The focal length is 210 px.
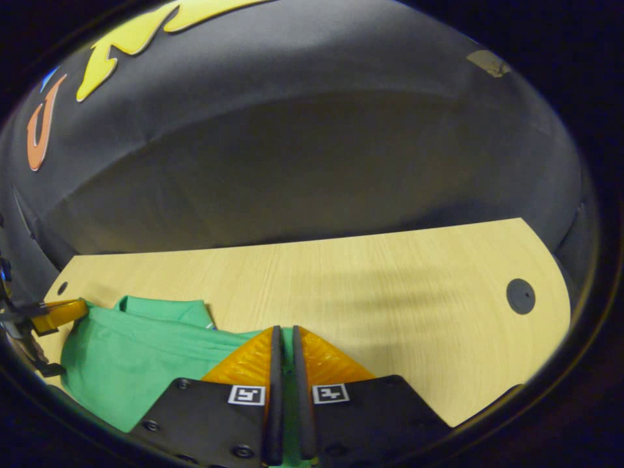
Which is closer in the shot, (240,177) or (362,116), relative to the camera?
(362,116)

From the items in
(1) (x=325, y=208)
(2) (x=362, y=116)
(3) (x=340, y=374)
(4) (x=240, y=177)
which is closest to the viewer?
(3) (x=340, y=374)

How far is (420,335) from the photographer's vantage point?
0.471 feet

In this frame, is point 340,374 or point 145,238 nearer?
point 340,374

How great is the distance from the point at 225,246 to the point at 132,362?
0.223 metres

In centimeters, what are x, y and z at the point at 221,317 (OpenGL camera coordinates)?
(-8.8, -9.6, -18.0)

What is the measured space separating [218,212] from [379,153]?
199 mm

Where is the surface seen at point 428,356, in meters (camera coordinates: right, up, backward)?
(0.103, -0.112, -0.124)

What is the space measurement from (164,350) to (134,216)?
0.745 ft

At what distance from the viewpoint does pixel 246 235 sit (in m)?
0.265

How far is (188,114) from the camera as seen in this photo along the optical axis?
143 millimetres

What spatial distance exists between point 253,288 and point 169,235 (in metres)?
0.170

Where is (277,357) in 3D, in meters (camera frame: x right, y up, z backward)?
(-0.016, -0.075, -0.092)

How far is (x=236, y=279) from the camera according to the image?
22.4 centimetres

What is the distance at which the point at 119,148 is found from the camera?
0.150 metres

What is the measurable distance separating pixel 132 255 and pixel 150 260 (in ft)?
0.248

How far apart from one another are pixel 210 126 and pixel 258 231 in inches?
6.14

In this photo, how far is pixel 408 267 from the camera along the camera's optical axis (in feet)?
0.693

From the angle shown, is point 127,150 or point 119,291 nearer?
point 127,150

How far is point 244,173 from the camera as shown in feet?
0.654

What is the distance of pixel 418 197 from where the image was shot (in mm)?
227

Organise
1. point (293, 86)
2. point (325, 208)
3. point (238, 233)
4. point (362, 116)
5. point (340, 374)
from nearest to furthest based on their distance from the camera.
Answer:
point (340, 374) → point (293, 86) → point (362, 116) → point (325, 208) → point (238, 233)

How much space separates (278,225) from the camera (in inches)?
10.01
